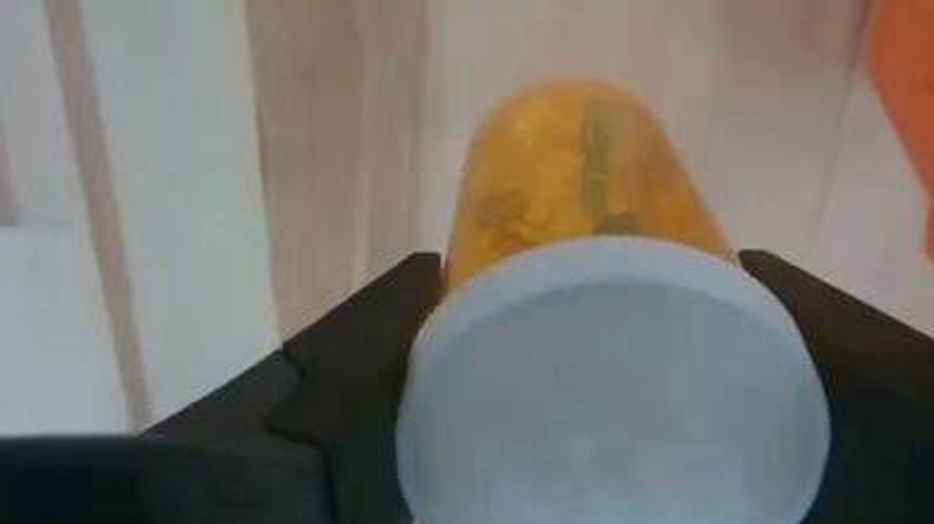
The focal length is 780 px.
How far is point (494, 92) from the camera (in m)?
0.173
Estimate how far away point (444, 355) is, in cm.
7.0
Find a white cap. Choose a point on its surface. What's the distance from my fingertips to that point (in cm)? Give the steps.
Where the fingertips would meet: at (591, 279), depth ≈ 10.9 cm
White cap: at (616, 427), depth ≈ 7.2 cm
Forward = object depth - fingertip depth = 7.2 - 10.9 = -3.7 cm
Right of the fingertips ≈ -0.1 cm
Down from the fingertips ≈ 0.7 cm
Straight-line distance = √(forward² + right² + down²) = √((-3.7)² + (-0.1)² + 0.7²) = 3.8 cm
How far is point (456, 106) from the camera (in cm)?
17.5
